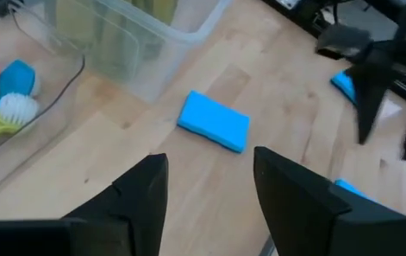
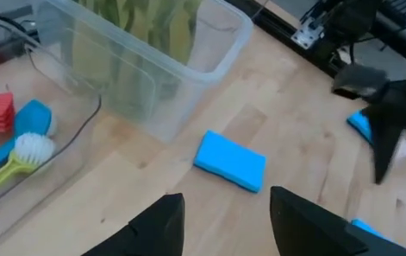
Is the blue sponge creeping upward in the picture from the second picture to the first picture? Yes.
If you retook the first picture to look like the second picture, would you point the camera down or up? Up.
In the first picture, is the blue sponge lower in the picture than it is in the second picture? No.
